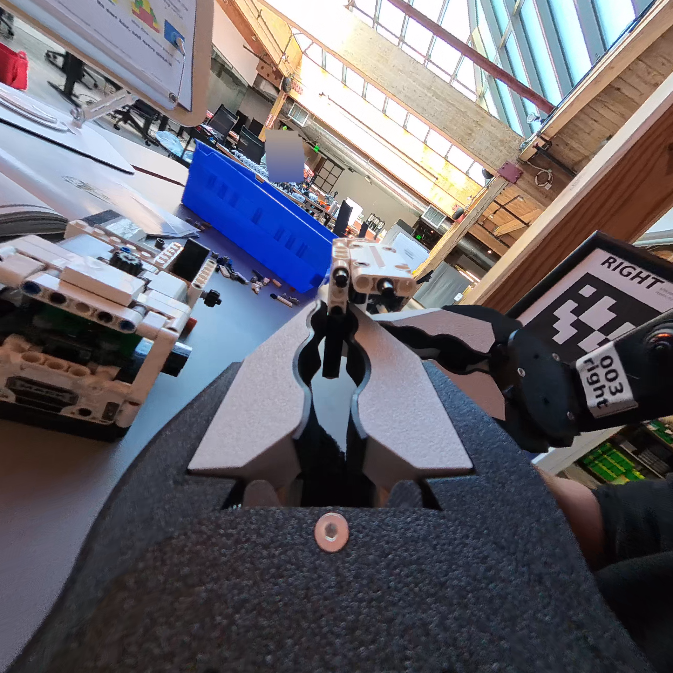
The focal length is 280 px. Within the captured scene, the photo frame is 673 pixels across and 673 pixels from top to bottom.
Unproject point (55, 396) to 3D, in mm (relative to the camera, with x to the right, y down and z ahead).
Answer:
(-123, 27, 124)

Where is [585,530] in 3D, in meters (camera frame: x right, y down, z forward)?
(0.261, 0.203, 0.296)

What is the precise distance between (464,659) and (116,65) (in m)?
0.566

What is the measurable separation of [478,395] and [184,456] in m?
0.150

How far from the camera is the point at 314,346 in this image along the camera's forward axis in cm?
10.7

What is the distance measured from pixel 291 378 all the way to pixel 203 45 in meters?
0.634

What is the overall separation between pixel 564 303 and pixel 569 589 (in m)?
0.680

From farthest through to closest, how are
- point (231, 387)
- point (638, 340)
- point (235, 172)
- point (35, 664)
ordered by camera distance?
point (235, 172)
point (638, 340)
point (231, 387)
point (35, 664)

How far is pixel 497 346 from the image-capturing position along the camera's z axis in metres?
0.185

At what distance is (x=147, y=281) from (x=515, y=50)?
250.93 inches

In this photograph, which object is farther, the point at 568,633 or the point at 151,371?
the point at 151,371

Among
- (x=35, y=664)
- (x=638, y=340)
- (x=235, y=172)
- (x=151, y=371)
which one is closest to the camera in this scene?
(x=35, y=664)

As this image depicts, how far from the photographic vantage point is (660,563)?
238 millimetres

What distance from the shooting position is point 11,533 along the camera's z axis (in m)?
0.098

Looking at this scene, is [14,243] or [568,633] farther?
[14,243]

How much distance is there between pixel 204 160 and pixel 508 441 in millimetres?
556

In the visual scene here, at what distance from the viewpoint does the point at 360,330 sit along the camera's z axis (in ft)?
0.368

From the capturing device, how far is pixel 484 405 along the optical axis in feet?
0.526

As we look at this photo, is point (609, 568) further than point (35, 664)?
Yes

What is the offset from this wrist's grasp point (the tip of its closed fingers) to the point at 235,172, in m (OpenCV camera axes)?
(-0.161, -0.247, 0.298)

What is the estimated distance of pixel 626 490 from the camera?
0.310 meters

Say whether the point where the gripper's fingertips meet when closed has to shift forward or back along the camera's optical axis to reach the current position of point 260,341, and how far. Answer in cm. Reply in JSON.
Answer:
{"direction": "forward", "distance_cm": 14.6}

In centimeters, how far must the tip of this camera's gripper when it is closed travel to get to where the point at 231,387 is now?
8.0

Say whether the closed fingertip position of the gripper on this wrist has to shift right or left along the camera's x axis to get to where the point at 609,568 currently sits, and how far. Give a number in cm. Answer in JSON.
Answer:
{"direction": "right", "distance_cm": 25.4}

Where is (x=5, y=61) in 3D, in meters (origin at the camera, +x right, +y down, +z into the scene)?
(-2.797, -2.317, 2.383)

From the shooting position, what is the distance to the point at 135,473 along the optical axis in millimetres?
62

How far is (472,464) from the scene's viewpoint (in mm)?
65
